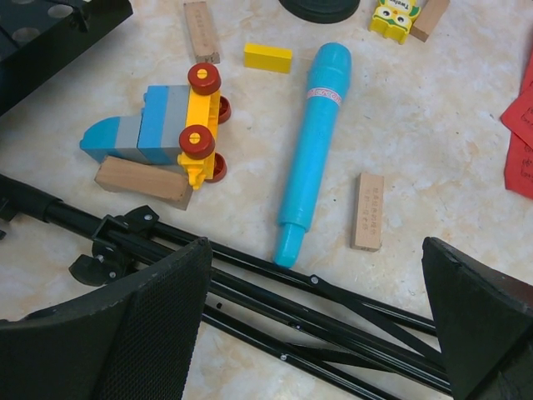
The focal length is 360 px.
To nudge the colourful toy vehicle with the gripper, which way should the gripper head, right or left, from the camera's view?
a) right
b) left
b

To set a sponge in the opposite half of the image from the colourful toy vehicle, should the robot put it in the left or right half?
a) right
b) left
a

